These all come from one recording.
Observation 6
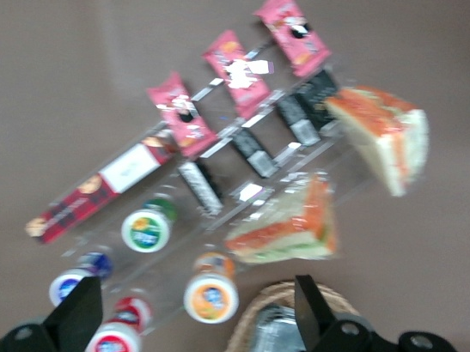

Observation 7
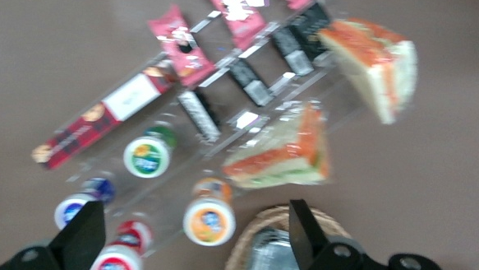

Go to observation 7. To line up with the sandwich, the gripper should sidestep right.
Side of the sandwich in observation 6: right.
